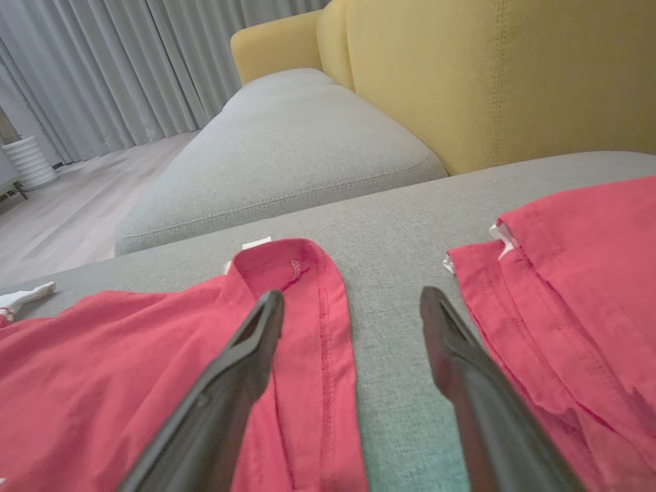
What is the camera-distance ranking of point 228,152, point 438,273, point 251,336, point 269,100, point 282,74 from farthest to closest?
1. point 282,74
2. point 269,100
3. point 228,152
4. point 438,273
5. point 251,336

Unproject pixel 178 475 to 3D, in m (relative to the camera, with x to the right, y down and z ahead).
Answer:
(-0.025, 0.039, 0.055)

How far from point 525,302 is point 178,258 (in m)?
0.279

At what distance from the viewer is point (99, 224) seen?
1.663 meters

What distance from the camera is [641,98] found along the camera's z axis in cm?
42.5

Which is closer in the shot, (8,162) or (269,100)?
(269,100)

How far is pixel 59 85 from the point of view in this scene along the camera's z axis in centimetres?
314.4

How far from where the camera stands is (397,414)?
13.4 centimetres

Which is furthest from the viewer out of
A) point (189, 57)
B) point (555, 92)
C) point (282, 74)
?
point (189, 57)

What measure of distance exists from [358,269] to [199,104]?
3636 millimetres

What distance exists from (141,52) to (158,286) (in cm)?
364.9

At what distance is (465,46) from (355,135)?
0.219m

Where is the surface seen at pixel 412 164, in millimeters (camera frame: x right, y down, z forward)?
(131, -126, 526)

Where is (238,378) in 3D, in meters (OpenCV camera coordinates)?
(-0.020, 0.030, 0.076)

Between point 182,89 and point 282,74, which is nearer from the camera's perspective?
point 282,74

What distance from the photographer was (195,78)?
10.702ft

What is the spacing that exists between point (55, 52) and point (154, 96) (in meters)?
0.830

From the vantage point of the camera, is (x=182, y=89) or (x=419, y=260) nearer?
(x=419, y=260)

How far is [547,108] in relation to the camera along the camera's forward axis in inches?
16.82

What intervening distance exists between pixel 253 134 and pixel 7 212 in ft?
8.321

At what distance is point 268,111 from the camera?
995 millimetres

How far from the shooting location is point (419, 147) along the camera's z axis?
1.853 ft

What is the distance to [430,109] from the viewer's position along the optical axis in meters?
0.604
